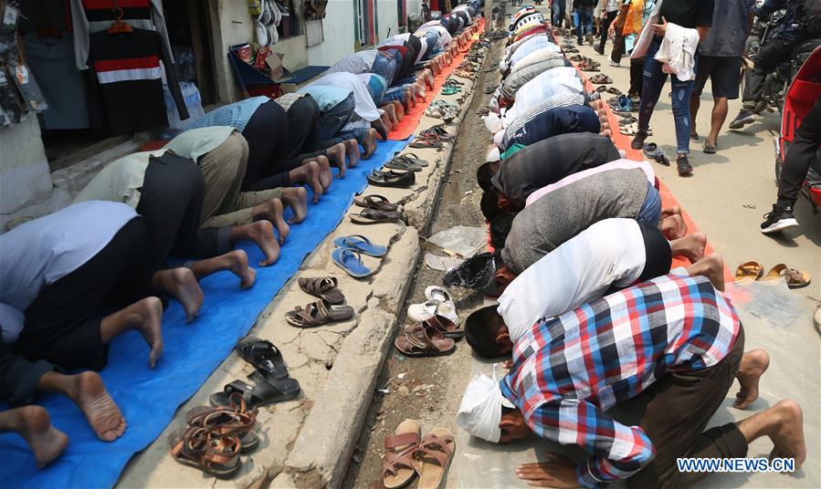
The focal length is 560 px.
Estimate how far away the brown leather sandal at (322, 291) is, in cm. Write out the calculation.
Edges: (297, 279), (345, 302)
Real span across the line of sight ≈ 31.3 cm
Span in pixels = √((345 − 297)² + (302 − 279)²) = 53 px
Depth = focal length × real span / span in pixels = 560 × 31.3 / 53 = 330.7 cm
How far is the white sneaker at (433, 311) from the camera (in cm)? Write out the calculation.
Edges: (406, 312), (457, 315)
Real span across the line of sight ≈ 31.4 cm
Span in pixels = √((457 − 406)² + (315 − 312)²) = 51 px
Depth = focal length × real span / span in pixels = 560 × 31.4 / 51 = 344.8 cm
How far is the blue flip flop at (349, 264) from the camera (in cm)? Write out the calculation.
Edges: (334, 248), (370, 275)
Real span across the line of sight ≈ 29.7 cm
Span in pixels = √((370 − 334)² + (275 − 248)²) = 45 px
Depth = focal length × real span / span in pixels = 560 × 29.7 / 45 = 369.6 cm
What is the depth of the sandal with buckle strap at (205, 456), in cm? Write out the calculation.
Edges: (169, 441), (241, 461)
Real span across the line of sight ≈ 28.2 cm
Span in pixels = √((241 − 169)² + (461 − 441)²) = 75 px
Depth = focal length × real span / span in pixels = 560 × 28.2 / 75 = 210.6 cm
